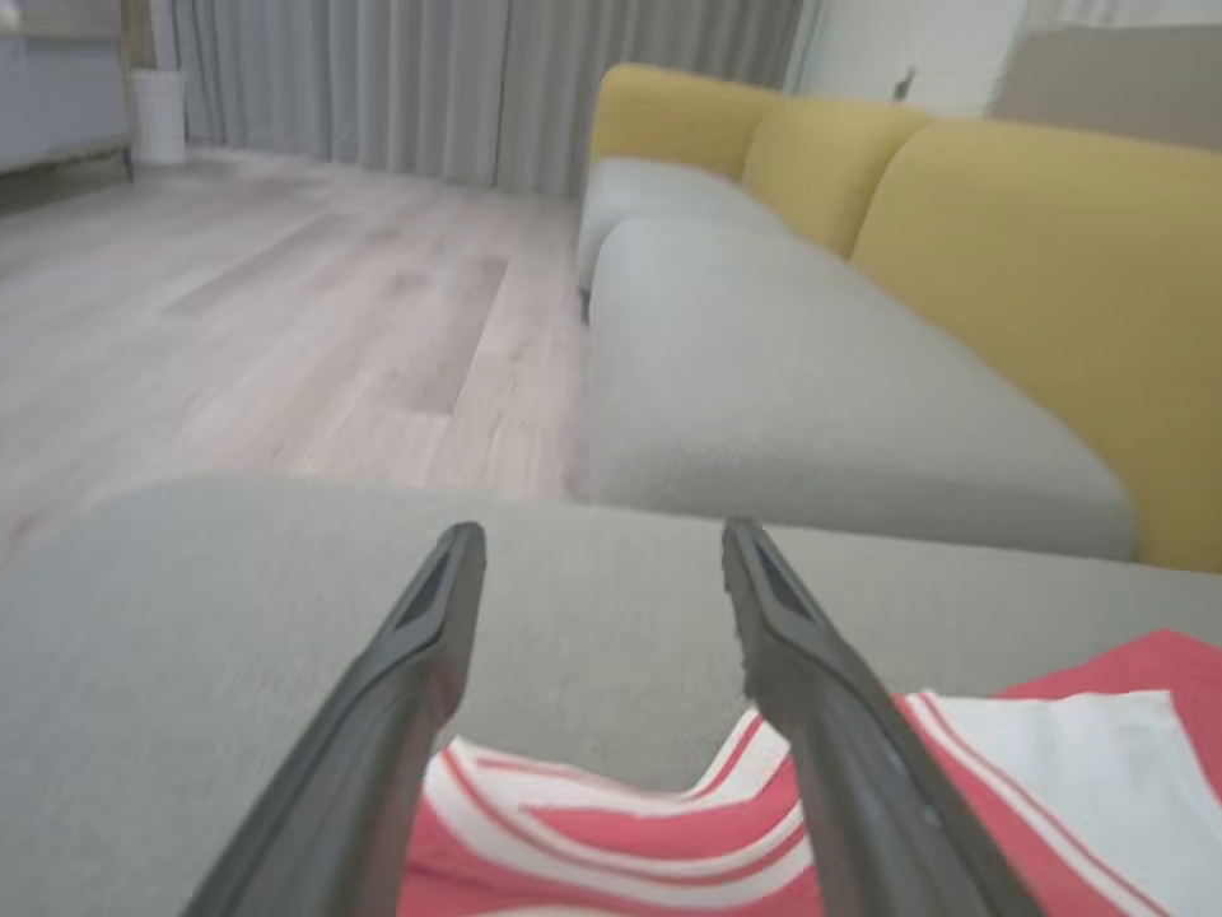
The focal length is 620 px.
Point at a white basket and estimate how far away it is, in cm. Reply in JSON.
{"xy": [155, 84], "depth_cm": 245.3}
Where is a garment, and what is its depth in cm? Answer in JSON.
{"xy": [1167, 794], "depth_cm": 25.3}
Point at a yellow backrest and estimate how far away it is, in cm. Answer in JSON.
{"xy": [1174, 284], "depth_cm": 70.3}
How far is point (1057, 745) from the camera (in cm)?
26.9
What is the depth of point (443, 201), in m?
2.919
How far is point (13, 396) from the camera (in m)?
1.052
